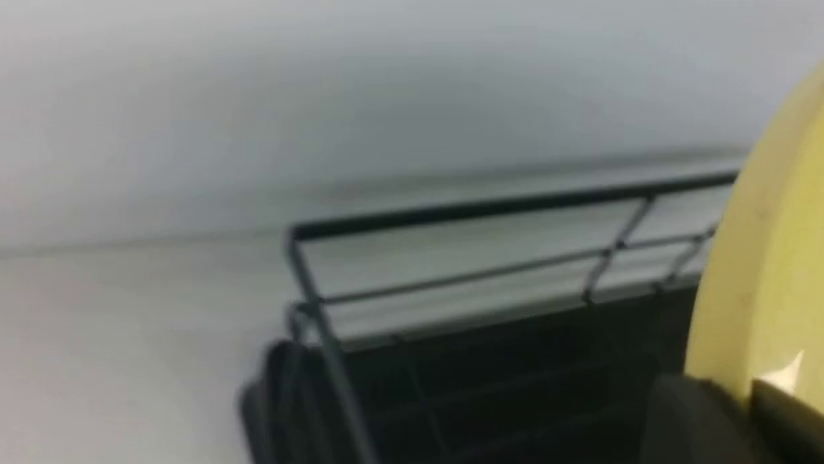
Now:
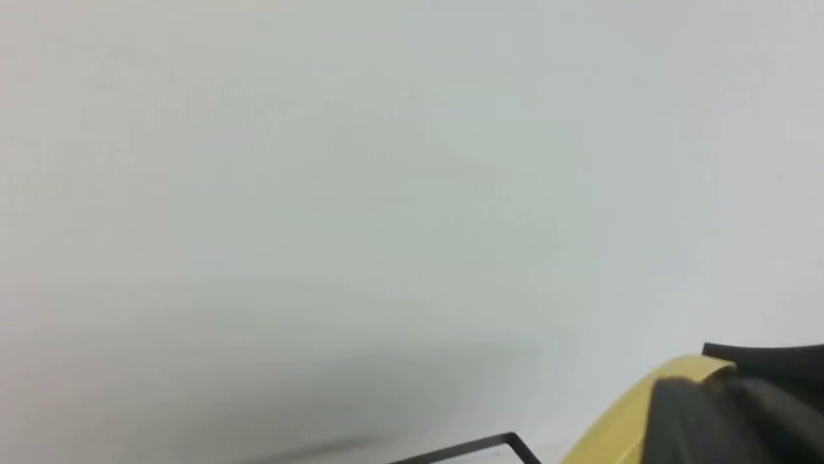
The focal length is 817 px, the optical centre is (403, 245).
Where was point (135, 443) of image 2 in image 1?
[488, 118]
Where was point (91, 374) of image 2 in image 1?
[454, 26]
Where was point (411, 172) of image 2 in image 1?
out of view
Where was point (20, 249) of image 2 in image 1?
out of view
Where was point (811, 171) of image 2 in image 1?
out of view
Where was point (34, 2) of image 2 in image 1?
out of view
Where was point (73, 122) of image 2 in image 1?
out of view
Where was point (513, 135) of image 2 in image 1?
out of view
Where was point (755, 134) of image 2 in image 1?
out of view
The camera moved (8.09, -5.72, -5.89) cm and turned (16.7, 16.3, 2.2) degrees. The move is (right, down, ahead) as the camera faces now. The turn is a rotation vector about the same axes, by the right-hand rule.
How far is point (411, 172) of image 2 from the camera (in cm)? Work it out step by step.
In image 1: out of view, so can't triangulate
Depth ≈ 48.1 cm
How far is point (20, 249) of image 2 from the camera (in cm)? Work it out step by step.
In image 1: out of view, so can't triangulate
Depth ≈ 39.0 cm
